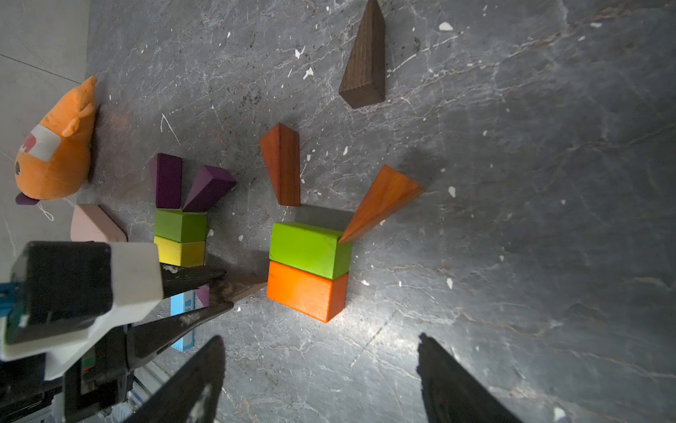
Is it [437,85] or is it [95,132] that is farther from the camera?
[95,132]

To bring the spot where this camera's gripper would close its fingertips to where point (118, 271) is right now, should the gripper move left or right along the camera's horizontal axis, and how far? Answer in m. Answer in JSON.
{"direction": "left", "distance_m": 0.095}

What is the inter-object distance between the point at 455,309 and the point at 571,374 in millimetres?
60

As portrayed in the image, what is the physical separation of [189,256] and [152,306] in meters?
0.17

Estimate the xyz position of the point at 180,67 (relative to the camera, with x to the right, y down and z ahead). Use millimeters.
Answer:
(-199, -185, 325)

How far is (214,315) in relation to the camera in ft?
0.67

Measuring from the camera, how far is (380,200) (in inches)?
6.03

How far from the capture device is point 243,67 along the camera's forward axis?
0.26 meters

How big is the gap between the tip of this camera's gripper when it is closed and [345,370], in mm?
124

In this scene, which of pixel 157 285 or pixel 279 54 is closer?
pixel 157 285

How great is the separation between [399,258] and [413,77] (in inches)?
4.92

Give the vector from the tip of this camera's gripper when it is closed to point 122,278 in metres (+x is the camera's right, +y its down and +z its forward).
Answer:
(-0.094, -0.022, 0.013)

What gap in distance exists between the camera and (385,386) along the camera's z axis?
0.587 ft

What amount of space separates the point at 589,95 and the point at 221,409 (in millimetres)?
399

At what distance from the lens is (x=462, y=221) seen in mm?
156

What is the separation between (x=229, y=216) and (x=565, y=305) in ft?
0.93

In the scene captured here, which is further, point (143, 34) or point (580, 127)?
point (143, 34)

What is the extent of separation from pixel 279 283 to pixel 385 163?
4.83 inches

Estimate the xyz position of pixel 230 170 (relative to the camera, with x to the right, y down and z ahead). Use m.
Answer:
(-0.109, -0.044, 0.271)

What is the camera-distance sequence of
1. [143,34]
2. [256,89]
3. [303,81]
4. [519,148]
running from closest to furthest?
[519,148] → [303,81] → [256,89] → [143,34]

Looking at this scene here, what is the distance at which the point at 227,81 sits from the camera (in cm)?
27.7

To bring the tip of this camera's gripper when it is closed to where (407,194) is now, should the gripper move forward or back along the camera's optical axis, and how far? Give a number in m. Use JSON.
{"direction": "forward", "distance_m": 0.052}

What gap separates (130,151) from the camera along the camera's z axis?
39.6cm

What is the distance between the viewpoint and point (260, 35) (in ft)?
0.82

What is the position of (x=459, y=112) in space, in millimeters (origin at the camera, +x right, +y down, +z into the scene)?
(90, -62, 158)

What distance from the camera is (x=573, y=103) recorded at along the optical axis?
0.13 m

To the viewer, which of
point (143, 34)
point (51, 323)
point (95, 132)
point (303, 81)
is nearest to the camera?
point (51, 323)
